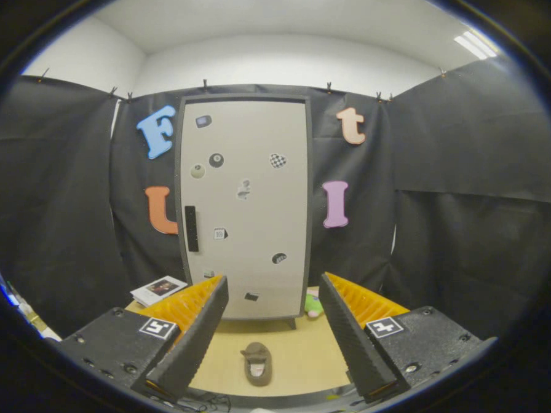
If the cabinet @ x=245, y=206 were picked up and set down at the booklet, it would have traveled across the image to the left.
In image terms, the vertical direction the booklet must move to reach the cabinet @ x=245, y=206 is up.
Measured along the camera's axes, the move that sends the black handle @ x=192, y=228 to where the cabinet @ x=245, y=206 is comes to 15.5 centimeters to the right, 7.1 centimeters up and 0.7 centimeters forward.
